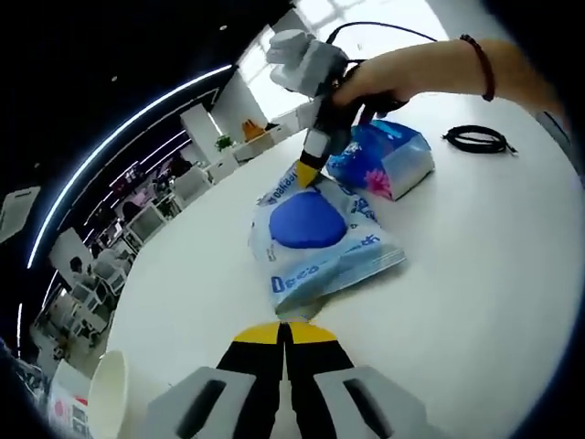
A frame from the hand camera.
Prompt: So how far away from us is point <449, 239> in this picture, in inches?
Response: ~4.7 inches

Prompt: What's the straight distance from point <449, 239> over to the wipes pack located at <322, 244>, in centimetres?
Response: ~11.4 centimetres

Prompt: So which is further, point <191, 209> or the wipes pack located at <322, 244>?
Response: point <191, 209>

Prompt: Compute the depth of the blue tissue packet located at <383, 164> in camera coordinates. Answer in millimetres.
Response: ~176 millimetres

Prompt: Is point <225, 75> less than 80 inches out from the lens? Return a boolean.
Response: false

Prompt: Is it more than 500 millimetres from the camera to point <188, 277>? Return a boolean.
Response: false

